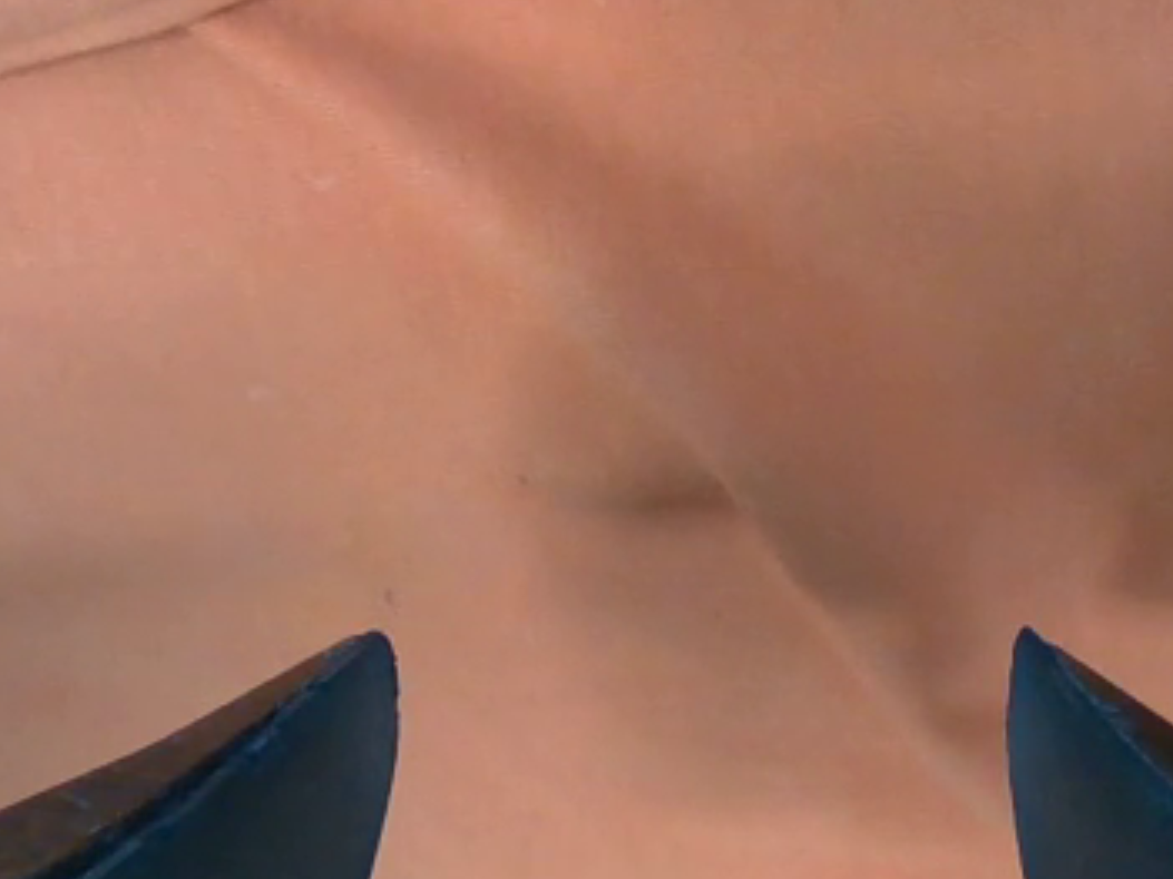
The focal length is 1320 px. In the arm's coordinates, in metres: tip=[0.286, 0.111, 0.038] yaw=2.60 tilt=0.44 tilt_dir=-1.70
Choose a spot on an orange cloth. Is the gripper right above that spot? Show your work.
Orange cloth: pixel (696, 222)
Going straight down, the gripper lands at: (742, 556)
Error right in the picture ≈ -0.005 m
Error up in the picture ≈ 0.045 m
Picture right, in the arm's axes = (cos(yaw), sin(yaw)) = (cos(2.60), sin(2.60)) = (-0.857, 0.516)
Picture up, in the arm's axes = (-sin(yaw), cos(yaw)) = (-0.516, -0.857)
Move = error right × picture right + error up × picture up = -0.005 × (-0.857, 0.516) + 0.045 × (-0.516, -0.857) = (-0.019, -0.041) m
Target = tip + move = (0.286, 0.111) + (-0.019, -0.041) = (0.267, 0.070) m
Distance to move = √((-0.019)² + (-0.041)²) = 0.045 m
Lined up (within 0.02 m)? 0.045 ≥ 0.02, so no
